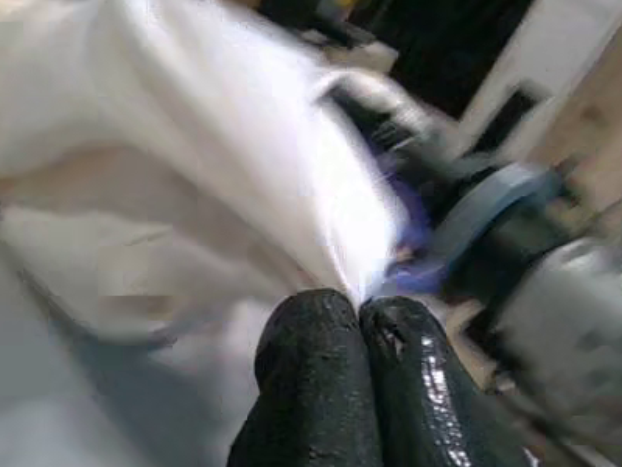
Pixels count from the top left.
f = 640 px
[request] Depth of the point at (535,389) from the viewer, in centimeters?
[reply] It's about 24.0 cm away.
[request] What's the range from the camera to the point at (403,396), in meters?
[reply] Maybe 0.067 m.
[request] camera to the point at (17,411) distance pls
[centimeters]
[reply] 24.8 cm from the camera.
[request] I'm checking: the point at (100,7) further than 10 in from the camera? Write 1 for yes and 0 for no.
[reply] 0
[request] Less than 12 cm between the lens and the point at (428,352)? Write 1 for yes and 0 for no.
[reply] 1
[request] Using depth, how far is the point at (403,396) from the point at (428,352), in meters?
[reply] About 0.009 m, straight-line.
